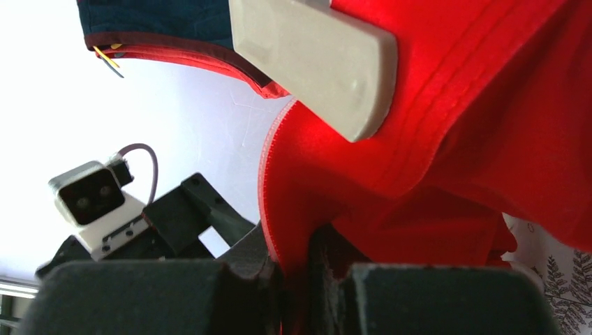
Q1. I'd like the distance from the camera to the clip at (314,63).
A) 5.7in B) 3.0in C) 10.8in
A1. B

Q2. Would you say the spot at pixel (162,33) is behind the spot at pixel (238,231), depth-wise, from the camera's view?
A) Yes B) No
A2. A

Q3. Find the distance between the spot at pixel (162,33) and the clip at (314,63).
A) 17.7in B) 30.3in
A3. A

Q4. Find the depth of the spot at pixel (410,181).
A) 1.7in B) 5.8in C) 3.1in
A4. C

